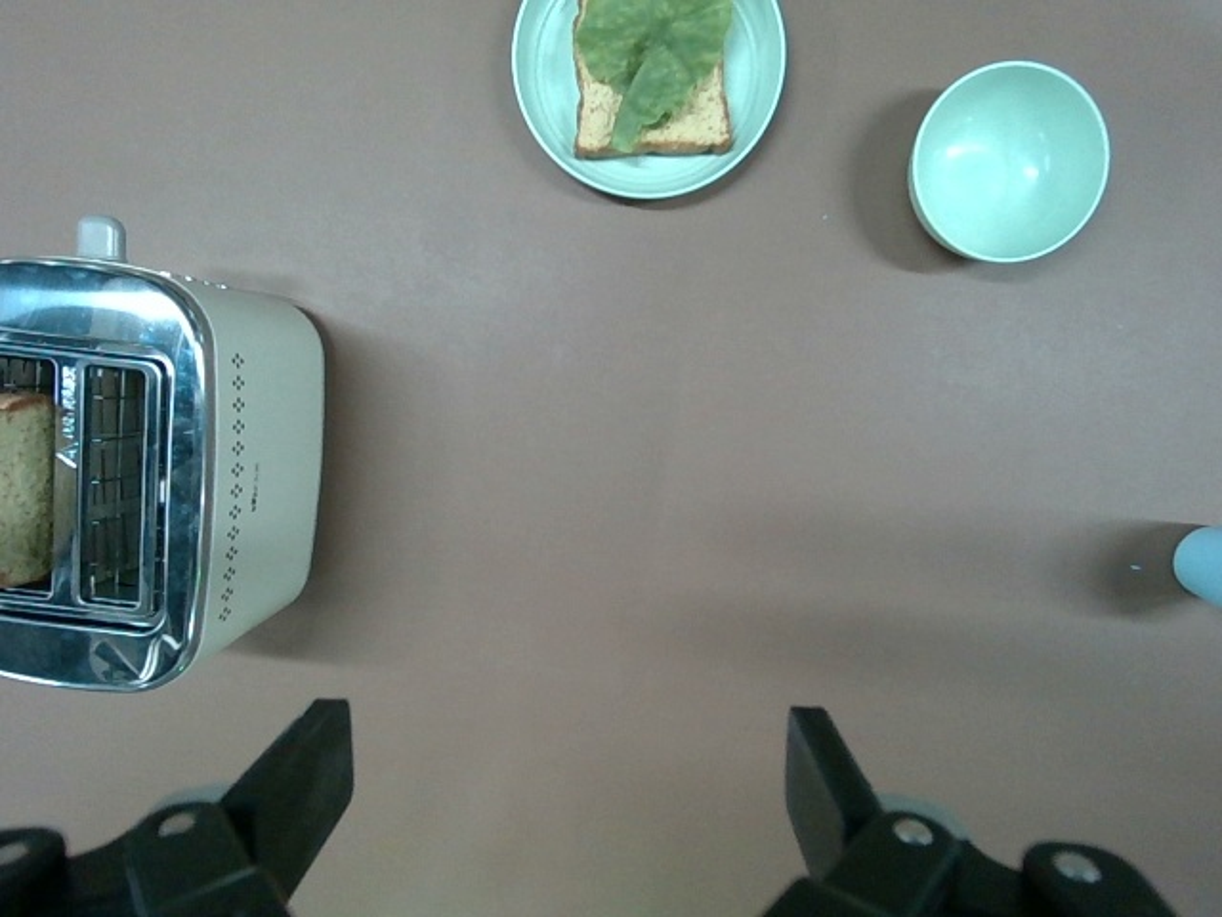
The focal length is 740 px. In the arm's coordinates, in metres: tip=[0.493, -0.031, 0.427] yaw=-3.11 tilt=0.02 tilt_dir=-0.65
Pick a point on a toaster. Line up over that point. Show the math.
Toaster: pixel (180, 381)
Going straight down, the gripper lands at: (615, 504)
Error right in the image ~ -0.238 m
Error up in the image ~ 0.098 m
Image right, in the arm's axes = (cos(yaw), sin(yaw)) = (cos(-3.11), sin(-3.11)) = (-1.000, -0.032)
Image up, in the arm's axes = (-sin(yaw), cos(yaw)) = (0.032, -1.000)
Move = error right * image right + error up * image up = -0.238 * (-1.000, -0.032) + 0.098 * (0.032, -1.000) = (0.241, -0.090) m
Target = tip + move = (0.493, -0.031) + (0.241, -0.090) = (0.734, -0.121) m
Distance to move = sqrt(0.241**2 + (-0.090)**2) = 0.257 m
Already lined up (within 0.02 m)? 0.257 >= 0.02, so no
